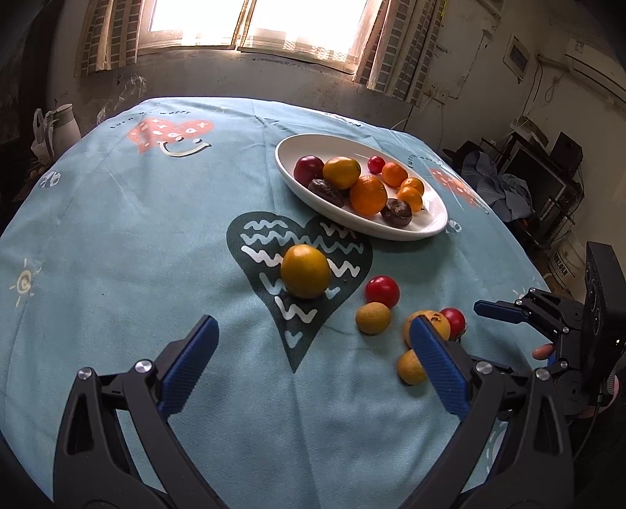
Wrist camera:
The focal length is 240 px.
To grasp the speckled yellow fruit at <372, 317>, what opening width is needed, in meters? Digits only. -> 0.028
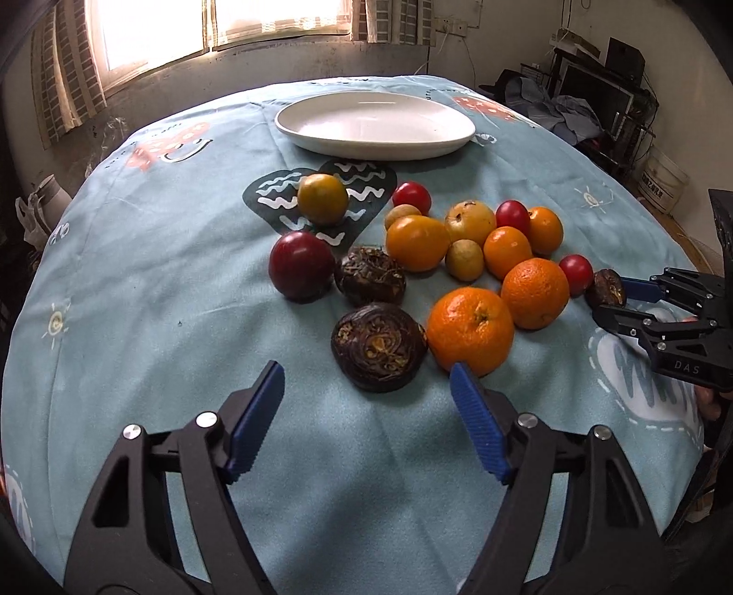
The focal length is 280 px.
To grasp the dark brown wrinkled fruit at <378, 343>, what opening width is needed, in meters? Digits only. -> 0.044
